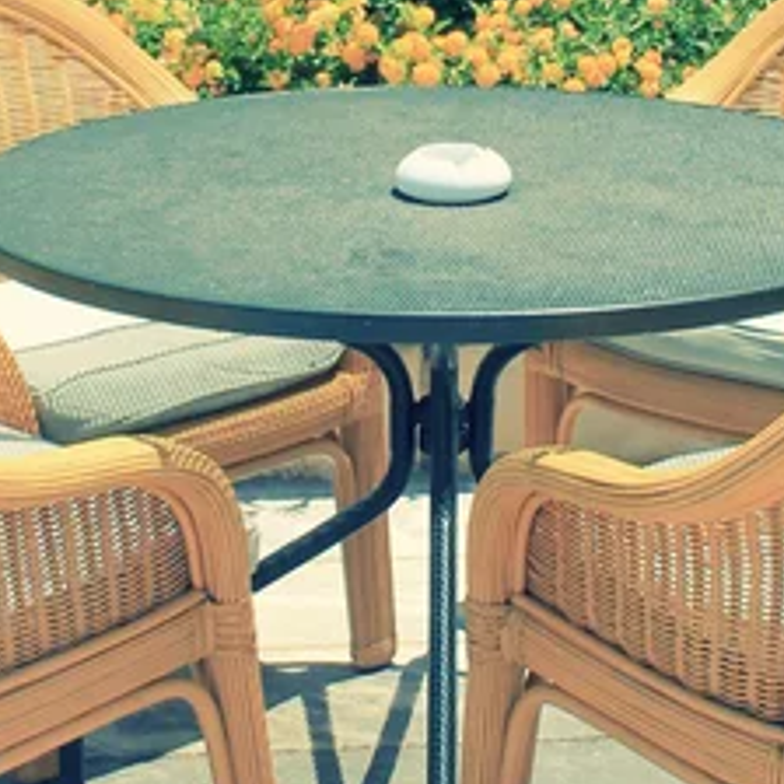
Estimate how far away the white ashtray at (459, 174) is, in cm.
320.7
